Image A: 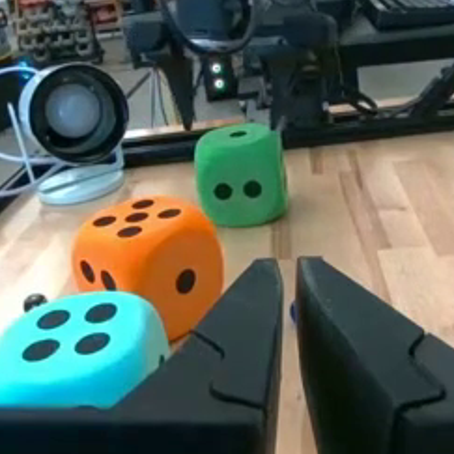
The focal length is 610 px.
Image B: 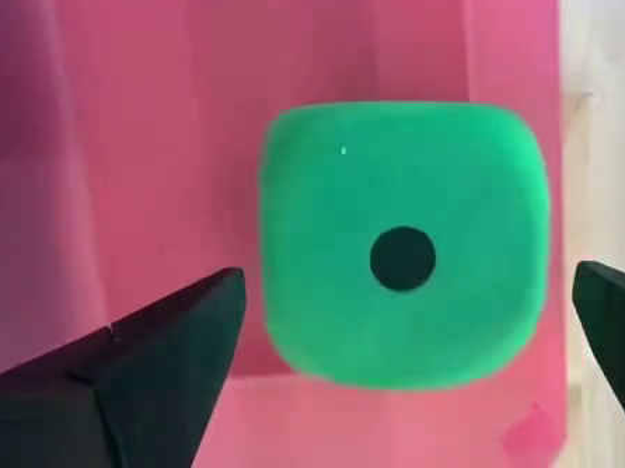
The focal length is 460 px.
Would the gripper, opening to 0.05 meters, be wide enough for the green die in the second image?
no

